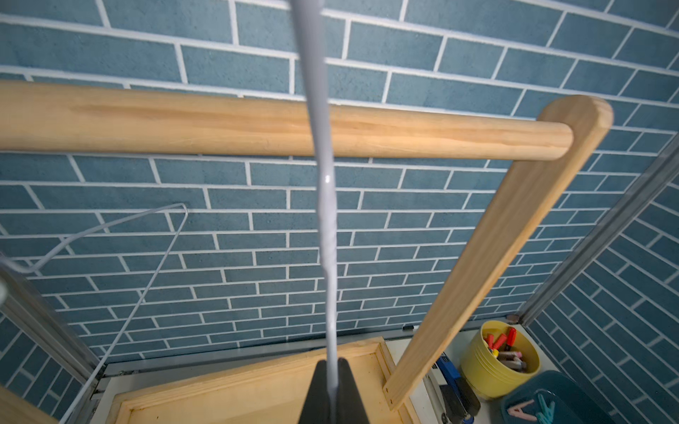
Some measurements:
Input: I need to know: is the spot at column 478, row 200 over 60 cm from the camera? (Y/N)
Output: N.
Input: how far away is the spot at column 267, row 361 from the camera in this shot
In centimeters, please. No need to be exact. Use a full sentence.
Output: The spot at column 267, row 361 is at a depth of 53 cm.
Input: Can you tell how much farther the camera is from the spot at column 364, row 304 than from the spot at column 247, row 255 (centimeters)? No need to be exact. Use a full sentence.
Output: The range offset of the spot at column 364, row 304 beyond the spot at column 247, row 255 is 17 cm.
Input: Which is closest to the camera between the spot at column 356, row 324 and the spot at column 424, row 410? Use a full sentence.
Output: Between the spot at column 356, row 324 and the spot at column 424, row 410, the one more in the foreground is the spot at column 424, row 410.
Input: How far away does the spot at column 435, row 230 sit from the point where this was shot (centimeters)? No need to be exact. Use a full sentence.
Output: The spot at column 435, row 230 sits 50 cm from the camera.
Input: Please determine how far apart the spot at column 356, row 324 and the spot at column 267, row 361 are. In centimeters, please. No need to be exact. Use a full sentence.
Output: The distance of the spot at column 356, row 324 from the spot at column 267, row 361 is about 24 cm.
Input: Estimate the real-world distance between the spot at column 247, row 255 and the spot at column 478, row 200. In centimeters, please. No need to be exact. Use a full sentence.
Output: From the spot at column 247, row 255 to the spot at column 478, row 200 it is 46 cm.
